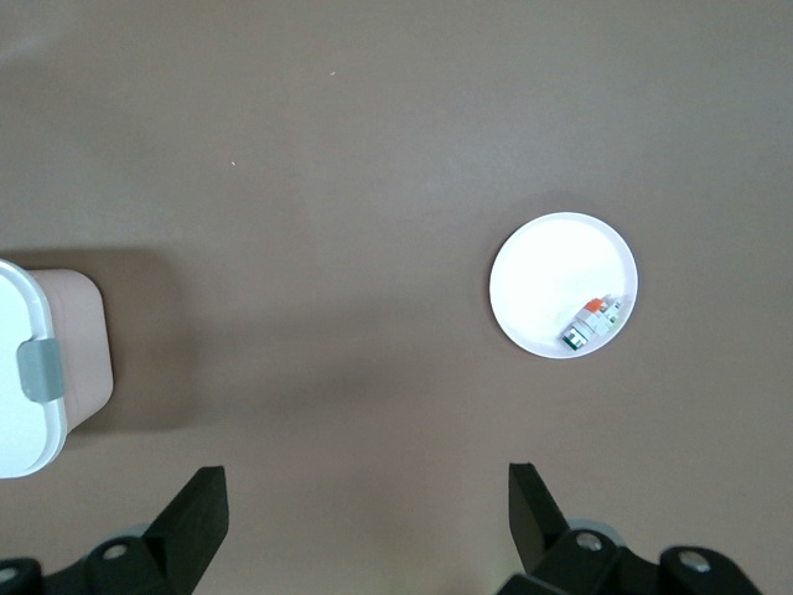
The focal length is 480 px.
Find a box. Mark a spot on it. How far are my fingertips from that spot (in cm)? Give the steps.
Where the fingertips would meet: at (367, 474), depth ~ 16.4 cm
Box: at (32, 373), depth ~ 48.7 cm
Forward = object depth - fingertip depth = 48.7 - 16.4 = 32.3 cm
Right of the fingertips ~ -36.5 cm
Down from the fingertips ~ 1.6 cm
Straight-line distance = sqrt(forward**2 + right**2 + down**2) = sqrt(32.3**2 + (-36.5)**2 + 1.6**2) = 48.8 cm
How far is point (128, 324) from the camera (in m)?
0.643
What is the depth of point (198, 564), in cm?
12.8
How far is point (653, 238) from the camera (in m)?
0.606
